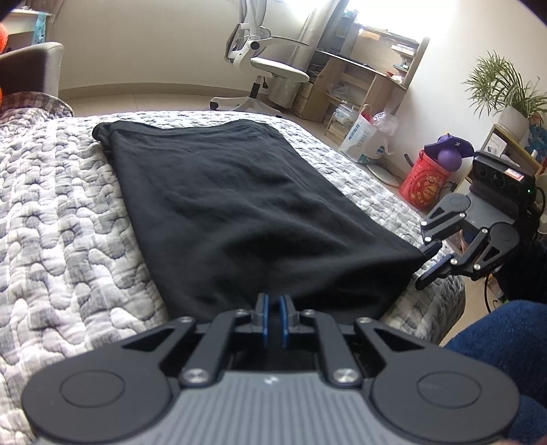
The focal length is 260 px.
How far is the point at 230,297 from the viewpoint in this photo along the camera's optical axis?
0.519ft

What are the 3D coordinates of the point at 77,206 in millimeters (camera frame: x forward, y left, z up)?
(168, 162, 29)

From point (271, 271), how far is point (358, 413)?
0.141 metres

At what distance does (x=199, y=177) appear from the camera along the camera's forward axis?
0.226m

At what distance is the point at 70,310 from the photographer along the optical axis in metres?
0.113

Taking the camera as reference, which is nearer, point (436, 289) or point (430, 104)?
point (436, 289)

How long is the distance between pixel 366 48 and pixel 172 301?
2716 mm

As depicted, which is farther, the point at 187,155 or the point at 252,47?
the point at 252,47

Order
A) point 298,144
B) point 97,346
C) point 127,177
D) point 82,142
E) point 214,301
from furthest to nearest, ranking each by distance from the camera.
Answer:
1. point 298,144
2. point 82,142
3. point 127,177
4. point 214,301
5. point 97,346

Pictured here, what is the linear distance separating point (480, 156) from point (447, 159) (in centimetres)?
144.1

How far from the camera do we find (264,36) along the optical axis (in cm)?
115.5

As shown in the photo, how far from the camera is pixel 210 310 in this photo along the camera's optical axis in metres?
0.145

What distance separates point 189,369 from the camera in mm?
60

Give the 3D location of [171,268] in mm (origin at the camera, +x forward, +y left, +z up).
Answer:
(156, 64, -18)

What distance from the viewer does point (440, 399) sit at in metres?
0.042

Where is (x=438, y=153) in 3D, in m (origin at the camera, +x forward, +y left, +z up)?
(1.354, -1.117, 0.581)

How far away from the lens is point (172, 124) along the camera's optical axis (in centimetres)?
33.1

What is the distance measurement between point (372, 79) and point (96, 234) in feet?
7.512

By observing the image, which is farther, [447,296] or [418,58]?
[418,58]

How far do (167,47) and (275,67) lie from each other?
975mm

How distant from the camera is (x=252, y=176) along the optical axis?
25.7 centimetres

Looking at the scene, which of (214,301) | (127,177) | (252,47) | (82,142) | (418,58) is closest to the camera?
(214,301)

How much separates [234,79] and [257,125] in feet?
6.943
